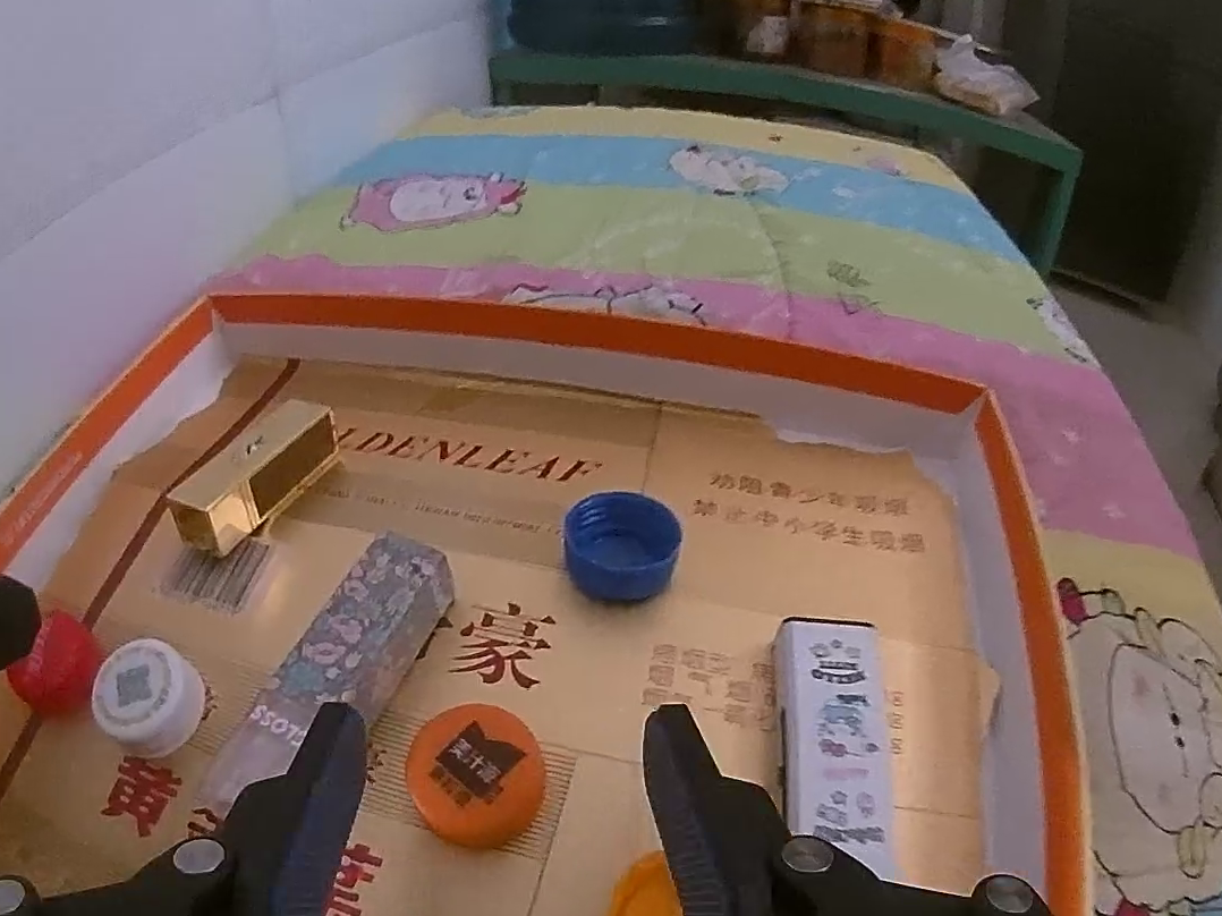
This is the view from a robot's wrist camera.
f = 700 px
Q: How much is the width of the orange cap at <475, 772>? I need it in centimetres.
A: It measures about 3 centimetres.
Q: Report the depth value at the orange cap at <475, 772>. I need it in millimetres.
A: Maybe 138 millimetres.
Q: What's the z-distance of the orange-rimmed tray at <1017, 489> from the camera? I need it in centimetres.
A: 16 centimetres or so.
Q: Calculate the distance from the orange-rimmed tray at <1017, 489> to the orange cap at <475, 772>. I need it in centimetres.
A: It comes to 17 centimetres.
